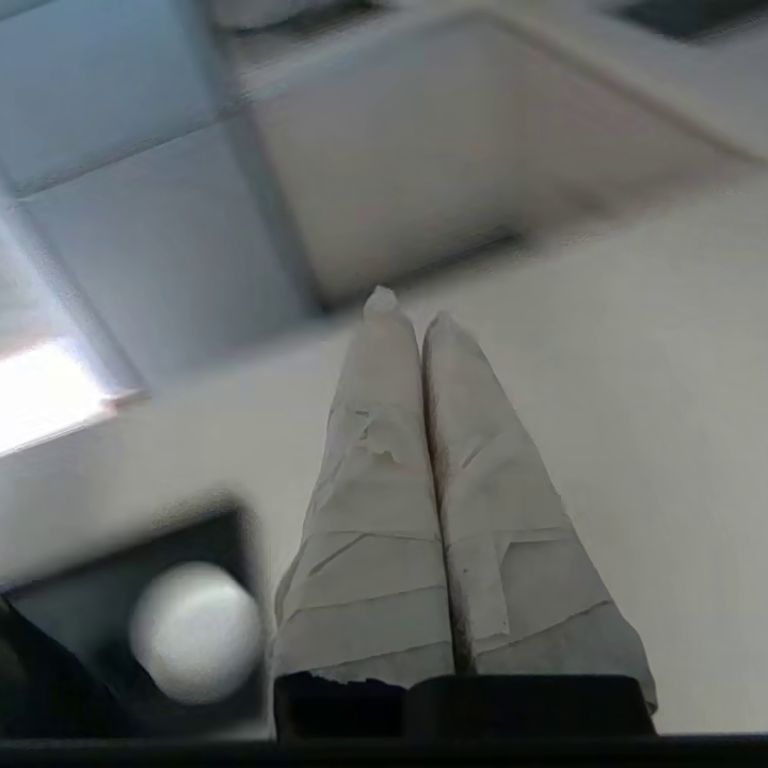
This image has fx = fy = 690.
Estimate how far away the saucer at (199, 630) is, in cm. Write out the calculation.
Actual span ~ 9.8 cm
Opposite edges: (153, 677), (242, 587)
Span in the image = sqrt((242 - 153)**2 + (677 - 587)**2) = 127 px
Depth = focal length * actual span / span in the image = 690 * 9.8 / 127 = 53.2 cm
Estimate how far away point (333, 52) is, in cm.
175.7
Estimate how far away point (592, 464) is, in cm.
60.5
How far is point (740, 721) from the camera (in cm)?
43.9
